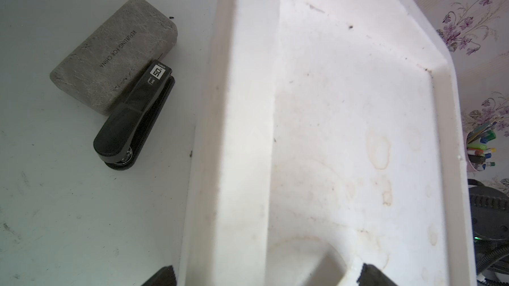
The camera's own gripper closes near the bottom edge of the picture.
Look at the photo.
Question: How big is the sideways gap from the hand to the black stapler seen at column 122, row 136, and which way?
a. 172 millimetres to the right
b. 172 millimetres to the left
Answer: b. 172 millimetres to the left

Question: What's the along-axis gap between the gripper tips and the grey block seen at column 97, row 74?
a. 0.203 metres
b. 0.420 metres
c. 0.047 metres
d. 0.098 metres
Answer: a. 0.203 metres

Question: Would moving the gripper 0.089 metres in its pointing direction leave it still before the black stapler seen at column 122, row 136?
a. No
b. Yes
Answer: b. Yes

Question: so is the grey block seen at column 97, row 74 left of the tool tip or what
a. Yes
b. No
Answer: a. Yes

